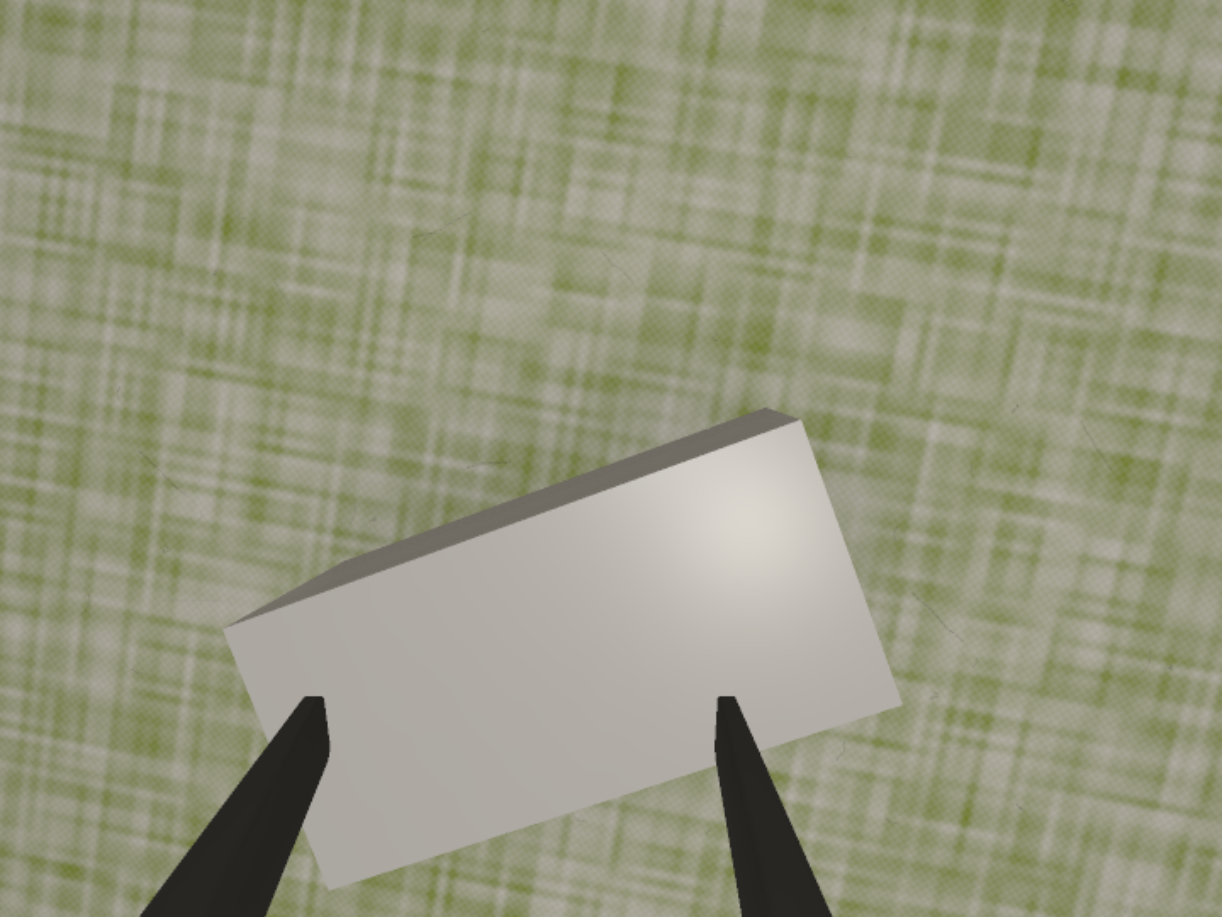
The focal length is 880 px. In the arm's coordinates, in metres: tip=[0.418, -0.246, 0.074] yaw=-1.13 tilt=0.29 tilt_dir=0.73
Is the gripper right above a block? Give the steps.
Block: pixel (569, 646)
Where the gripper would land: (546, 668)
Offset right in the image ~ 0.004 m
Offset up in the image ~ 0.004 m
Image right, in the arm's axes = (cos(yaw), sin(yaw)) = (cos(-1.13), sin(-1.13)) = (0.427, -0.904)
Image up, in the arm's axes = (-sin(yaw), cos(yaw)) = (0.904, 0.427)
Move = offset right * image right + offset up * image up = 0.004 * (0.427, -0.904) + 0.004 * (0.904, 0.427) = (0.005, -0.002) m
Goal = tip + move = (0.418, -0.246) + (0.005, -0.002) = (0.423, -0.248) m
Distance to move = sqrt(0.005**2 + (-0.002)**2) = 0.005 m
Lined up (within 0.02 m)? 0.005 < 0.02, so yes
